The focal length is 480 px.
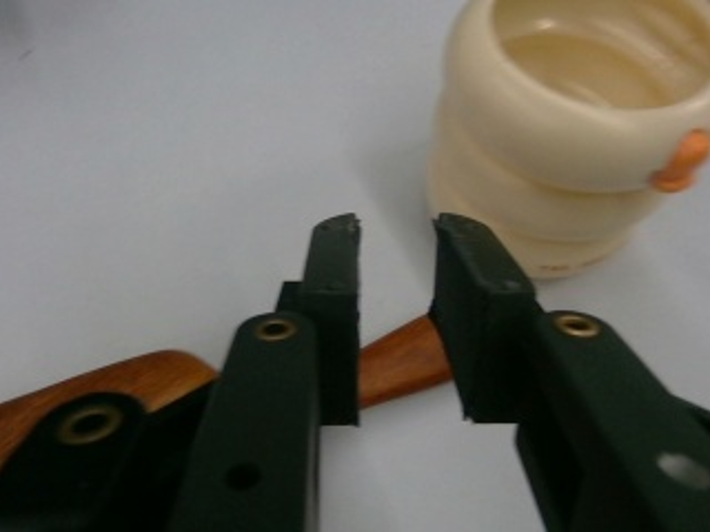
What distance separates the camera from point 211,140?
27.0cm

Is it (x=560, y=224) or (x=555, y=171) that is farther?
(x=560, y=224)

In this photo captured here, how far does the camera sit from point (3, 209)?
0.819 feet

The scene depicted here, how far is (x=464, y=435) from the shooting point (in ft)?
0.644

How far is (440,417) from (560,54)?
158mm

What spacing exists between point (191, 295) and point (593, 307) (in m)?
0.187

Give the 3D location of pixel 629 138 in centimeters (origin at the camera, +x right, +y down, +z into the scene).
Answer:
(8.4, -3.9, 14.6)

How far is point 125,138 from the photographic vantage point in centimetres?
27.1

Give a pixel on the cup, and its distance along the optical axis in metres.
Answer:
(569, 134), 0.148 metres

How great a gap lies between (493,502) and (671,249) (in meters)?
0.153

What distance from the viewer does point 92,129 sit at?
27.5 centimetres

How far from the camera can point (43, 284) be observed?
23.0 centimetres

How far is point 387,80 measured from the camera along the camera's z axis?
0.957 feet

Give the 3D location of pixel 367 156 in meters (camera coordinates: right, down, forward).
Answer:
(0.007, -0.060, 0.264)

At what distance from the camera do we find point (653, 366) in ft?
0.685

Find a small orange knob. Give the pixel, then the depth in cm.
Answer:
(682,160), 14.9 cm

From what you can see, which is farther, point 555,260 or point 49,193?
point 49,193

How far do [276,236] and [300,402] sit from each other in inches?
7.34

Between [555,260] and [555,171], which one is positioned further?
[555,260]
